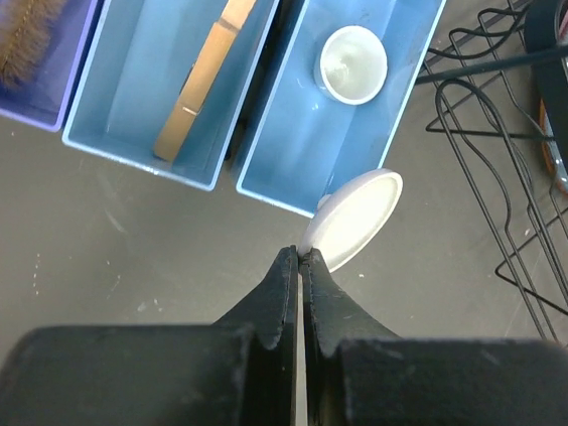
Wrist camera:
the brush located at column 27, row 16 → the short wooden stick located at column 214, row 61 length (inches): 4
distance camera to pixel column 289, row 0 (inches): 10
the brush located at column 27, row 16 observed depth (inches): 8
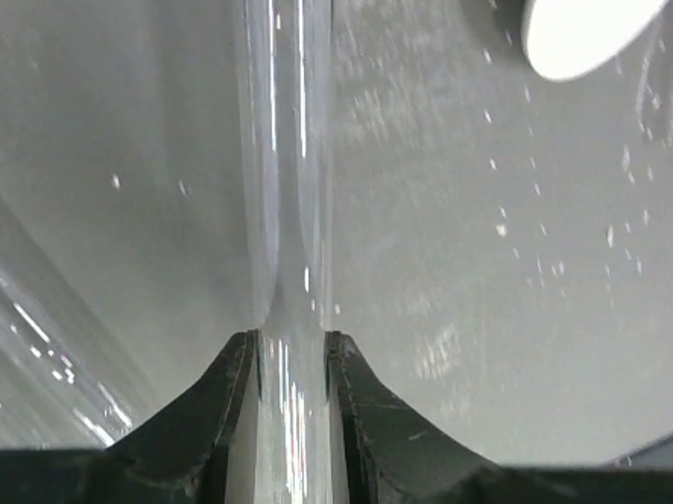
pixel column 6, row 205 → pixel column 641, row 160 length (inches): 7
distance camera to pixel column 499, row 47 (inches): 6
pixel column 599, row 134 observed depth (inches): 7
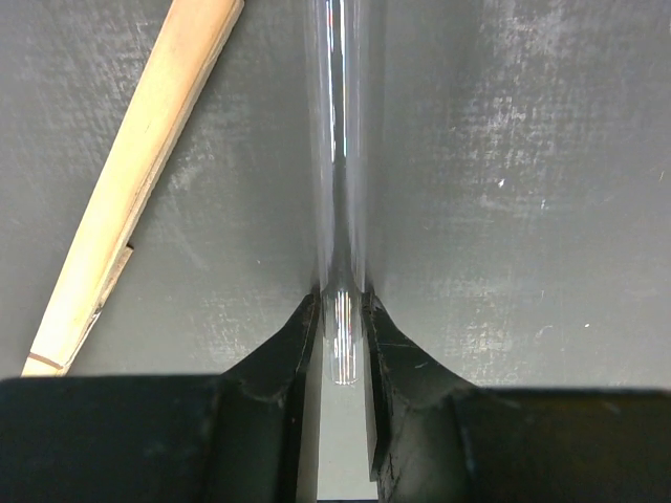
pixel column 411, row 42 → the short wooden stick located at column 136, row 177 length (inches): 3
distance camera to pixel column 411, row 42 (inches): 4
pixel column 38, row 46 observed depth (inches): 4
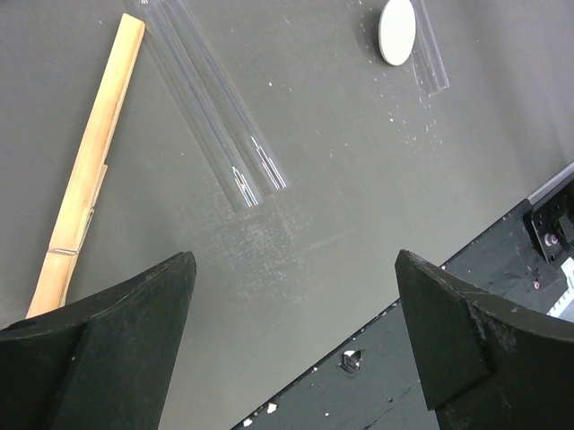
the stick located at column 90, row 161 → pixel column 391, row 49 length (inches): 10
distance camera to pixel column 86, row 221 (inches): 7
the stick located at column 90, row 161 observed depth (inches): 7
